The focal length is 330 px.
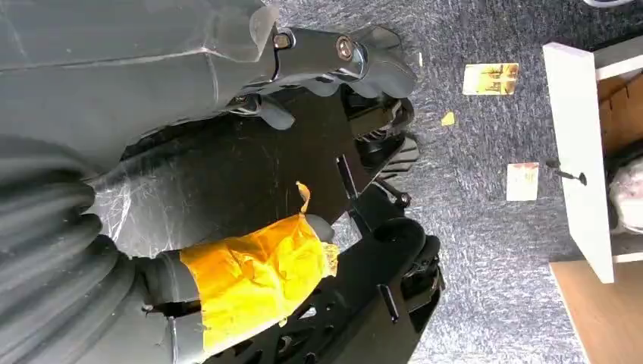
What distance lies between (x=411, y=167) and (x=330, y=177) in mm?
324

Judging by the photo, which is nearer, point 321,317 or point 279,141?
point 279,141

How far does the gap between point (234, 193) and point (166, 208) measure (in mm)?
28

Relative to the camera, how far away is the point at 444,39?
1.273ft

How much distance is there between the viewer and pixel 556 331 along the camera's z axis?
1.614 feet

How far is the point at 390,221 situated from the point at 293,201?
0.152m

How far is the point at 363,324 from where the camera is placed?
0.214 m

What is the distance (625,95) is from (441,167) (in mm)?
210

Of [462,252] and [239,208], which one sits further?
[462,252]

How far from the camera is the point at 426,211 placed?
505 mm

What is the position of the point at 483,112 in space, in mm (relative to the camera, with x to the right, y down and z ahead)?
(198, -96, 417)

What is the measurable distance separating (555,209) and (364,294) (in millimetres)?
358

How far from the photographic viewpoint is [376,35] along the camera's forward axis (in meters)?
0.397

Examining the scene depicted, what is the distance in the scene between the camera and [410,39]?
39.6 cm

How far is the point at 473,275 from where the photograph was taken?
518mm

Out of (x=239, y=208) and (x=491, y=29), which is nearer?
(x=239, y=208)

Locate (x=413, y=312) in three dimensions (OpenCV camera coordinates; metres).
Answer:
(0.066, 0.097, 0.253)

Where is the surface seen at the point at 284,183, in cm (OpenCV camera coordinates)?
(-2.1, -0.2, 15.8)

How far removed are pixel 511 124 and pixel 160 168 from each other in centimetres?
42.2

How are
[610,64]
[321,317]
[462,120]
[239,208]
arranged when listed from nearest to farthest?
[239,208] → [321,317] → [610,64] → [462,120]

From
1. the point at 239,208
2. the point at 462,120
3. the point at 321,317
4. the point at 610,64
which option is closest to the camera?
the point at 239,208

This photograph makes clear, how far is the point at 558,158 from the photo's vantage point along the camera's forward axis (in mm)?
413

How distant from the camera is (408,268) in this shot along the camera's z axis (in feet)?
0.806
